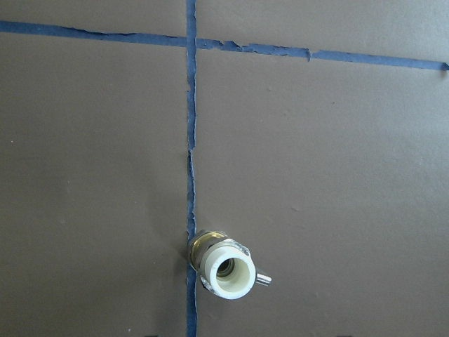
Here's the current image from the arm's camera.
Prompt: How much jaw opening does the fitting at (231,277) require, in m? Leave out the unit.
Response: 0.040

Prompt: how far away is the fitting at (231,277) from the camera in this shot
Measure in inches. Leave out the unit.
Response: 9.5

